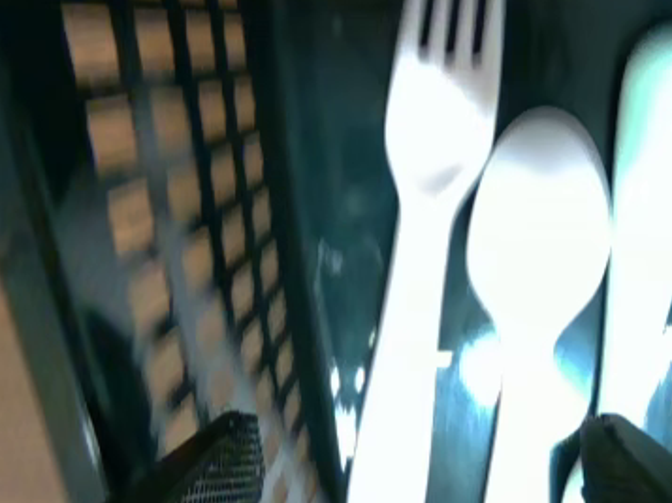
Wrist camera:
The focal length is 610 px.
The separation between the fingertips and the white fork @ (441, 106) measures 0.077 meters.
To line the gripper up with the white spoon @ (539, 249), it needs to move 0.031 meters to the right.
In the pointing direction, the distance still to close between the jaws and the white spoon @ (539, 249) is 0.058 meters.
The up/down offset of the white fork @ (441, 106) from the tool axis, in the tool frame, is 0.036 meters up.
